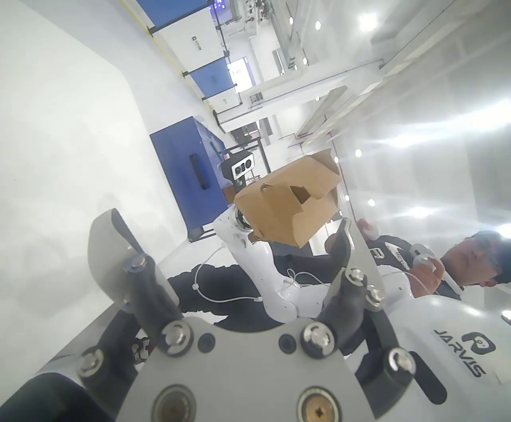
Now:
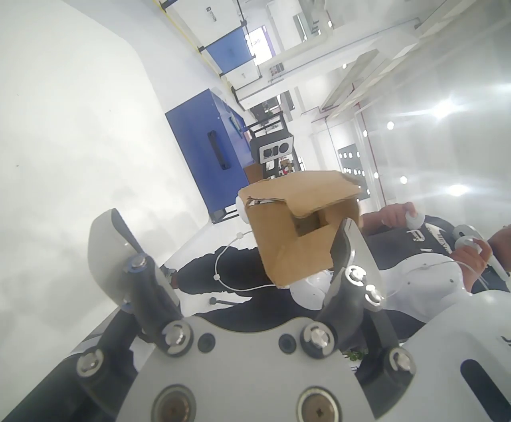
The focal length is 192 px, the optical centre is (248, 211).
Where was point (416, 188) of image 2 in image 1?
[383, 210]
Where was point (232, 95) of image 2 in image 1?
[213, 118]
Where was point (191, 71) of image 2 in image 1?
[175, 94]
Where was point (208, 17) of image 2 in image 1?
[193, 46]
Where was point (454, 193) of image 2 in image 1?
[416, 215]
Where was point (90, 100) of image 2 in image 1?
[82, 122]
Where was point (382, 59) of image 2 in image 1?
[351, 94]
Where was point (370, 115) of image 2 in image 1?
[340, 143]
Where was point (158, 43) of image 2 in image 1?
[144, 66]
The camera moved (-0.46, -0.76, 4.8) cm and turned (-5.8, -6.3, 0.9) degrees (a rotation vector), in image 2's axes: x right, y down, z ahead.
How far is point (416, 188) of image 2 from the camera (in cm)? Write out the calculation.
In image 1: (383, 210)
Lens distortion: too large to triangulate
Estimated depth ≈ 505.7 cm
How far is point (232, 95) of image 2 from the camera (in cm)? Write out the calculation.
In image 1: (213, 118)
Lens distortion: small
With the camera's turn undone = (213, 118) rotated by (5.8, 6.3, -0.9) degrees = (231, 95)
Disparity in x = 231 - 232 = -1 px, too small to triangulate
Estimated depth ≈ 548.8 cm
